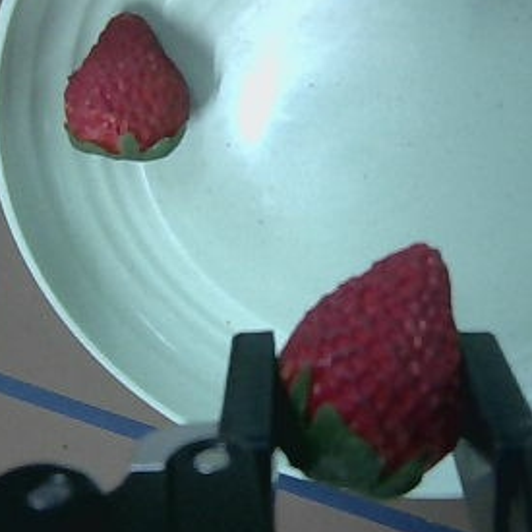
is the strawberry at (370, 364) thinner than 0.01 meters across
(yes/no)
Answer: No.
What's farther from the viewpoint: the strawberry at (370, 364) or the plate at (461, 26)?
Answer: The plate.
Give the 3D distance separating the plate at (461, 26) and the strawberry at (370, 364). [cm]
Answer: Approximately 10.2 centimeters.
